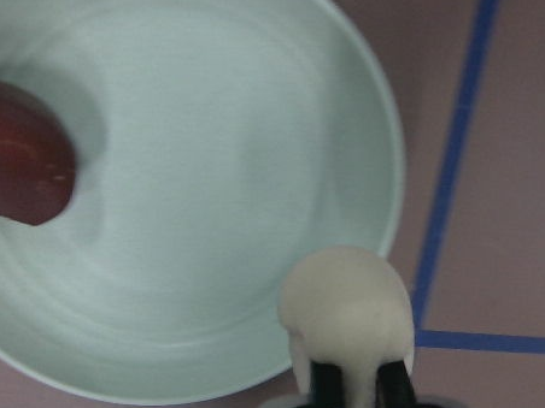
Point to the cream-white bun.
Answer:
(349,313)

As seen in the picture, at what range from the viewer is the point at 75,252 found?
0.852 ft

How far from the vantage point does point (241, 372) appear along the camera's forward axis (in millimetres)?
264

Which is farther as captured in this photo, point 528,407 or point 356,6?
point 528,407

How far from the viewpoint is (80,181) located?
9.85 inches

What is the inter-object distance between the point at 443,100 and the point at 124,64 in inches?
5.63

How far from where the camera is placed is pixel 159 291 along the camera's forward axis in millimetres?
268

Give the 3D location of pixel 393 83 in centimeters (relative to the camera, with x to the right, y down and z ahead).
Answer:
(5.5, -5.5, 24.9)

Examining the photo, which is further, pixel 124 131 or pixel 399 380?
pixel 124 131

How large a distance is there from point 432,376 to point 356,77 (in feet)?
0.550

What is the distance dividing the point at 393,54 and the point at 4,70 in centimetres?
16.4

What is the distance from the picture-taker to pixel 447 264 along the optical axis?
279 millimetres

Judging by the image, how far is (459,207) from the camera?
0.270 m

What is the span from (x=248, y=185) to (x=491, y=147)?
0.118 metres

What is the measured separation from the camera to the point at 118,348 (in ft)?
0.879

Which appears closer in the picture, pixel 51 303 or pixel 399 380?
pixel 399 380

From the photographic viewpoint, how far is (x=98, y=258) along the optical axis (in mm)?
261

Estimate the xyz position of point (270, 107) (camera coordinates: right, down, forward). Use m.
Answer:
(-0.001, -0.043, 0.246)
